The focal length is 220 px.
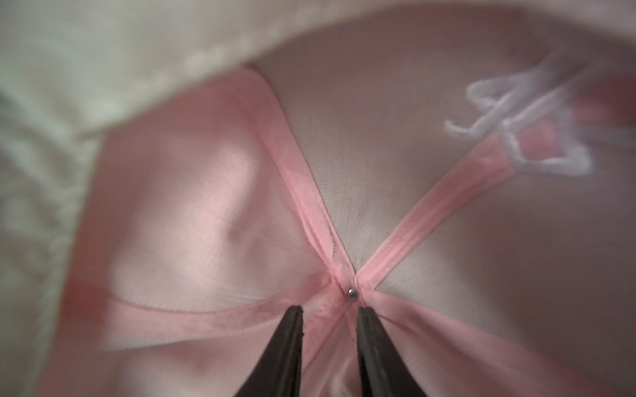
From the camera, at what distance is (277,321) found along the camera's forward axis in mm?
147

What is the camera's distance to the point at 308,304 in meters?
0.15

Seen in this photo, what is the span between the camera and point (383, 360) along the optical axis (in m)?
0.07

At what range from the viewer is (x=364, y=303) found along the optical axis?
0.484 feet

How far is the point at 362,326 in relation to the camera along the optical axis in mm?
83

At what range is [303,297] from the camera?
14.9 centimetres

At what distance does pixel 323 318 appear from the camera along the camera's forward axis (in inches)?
5.63

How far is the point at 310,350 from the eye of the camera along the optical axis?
136mm

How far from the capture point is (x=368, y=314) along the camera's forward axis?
0.09 meters
